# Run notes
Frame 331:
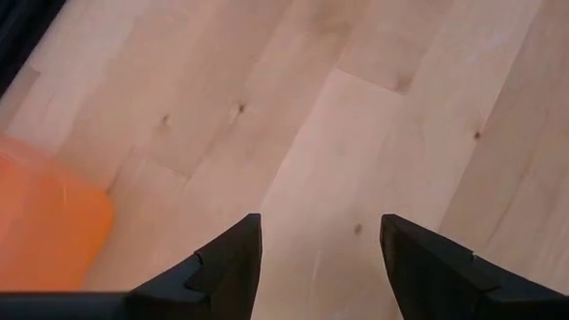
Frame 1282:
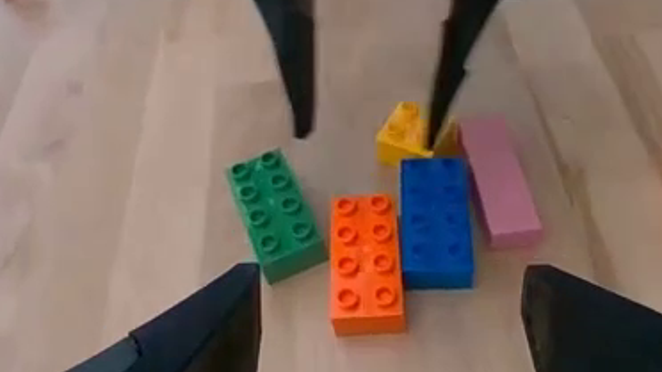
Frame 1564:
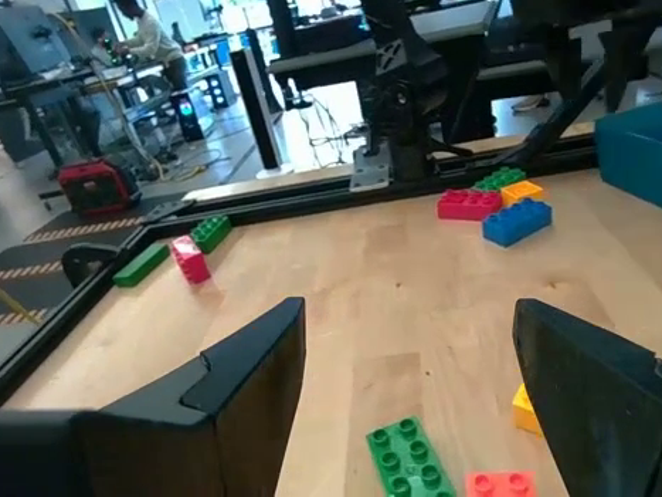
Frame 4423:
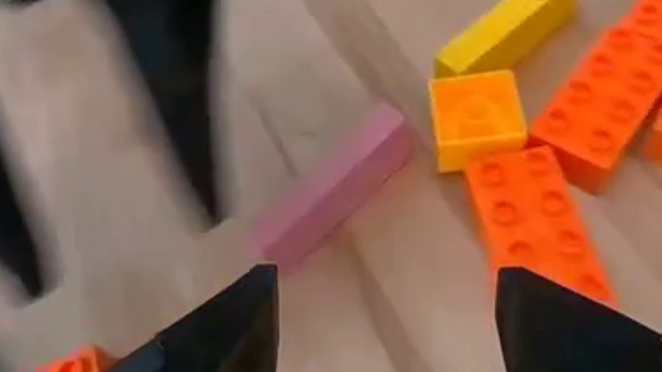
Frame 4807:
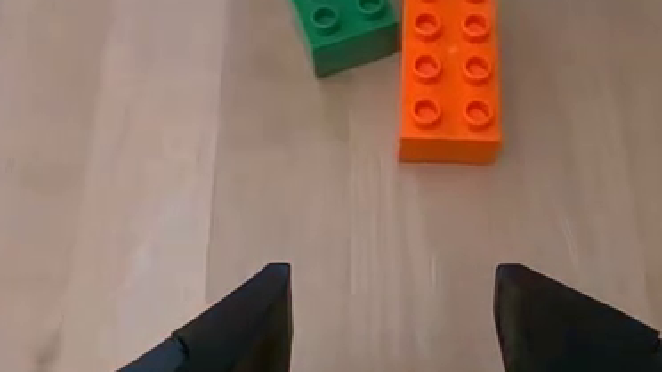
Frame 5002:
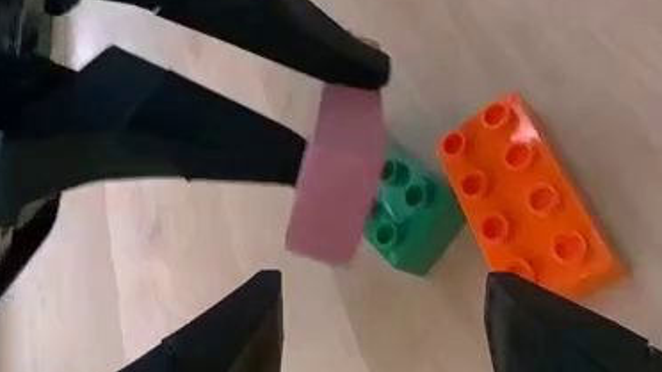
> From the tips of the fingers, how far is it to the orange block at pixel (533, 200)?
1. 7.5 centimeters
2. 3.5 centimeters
1. 7.5 centimeters
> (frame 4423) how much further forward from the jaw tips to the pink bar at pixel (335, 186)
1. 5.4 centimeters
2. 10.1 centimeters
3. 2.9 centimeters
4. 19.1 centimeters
2. 10.1 centimeters
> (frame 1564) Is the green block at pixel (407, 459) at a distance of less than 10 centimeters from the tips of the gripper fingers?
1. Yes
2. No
2. No
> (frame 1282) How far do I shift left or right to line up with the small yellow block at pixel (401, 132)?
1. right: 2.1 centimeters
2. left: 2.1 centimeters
1. right: 2.1 centimeters
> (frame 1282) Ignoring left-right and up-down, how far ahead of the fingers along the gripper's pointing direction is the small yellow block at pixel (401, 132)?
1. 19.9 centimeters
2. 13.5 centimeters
1. 19.9 centimeters
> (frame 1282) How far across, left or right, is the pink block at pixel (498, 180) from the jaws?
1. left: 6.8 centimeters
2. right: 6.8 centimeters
2. right: 6.8 centimeters
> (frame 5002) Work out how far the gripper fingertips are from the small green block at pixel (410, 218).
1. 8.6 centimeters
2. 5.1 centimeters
1. 8.6 centimeters
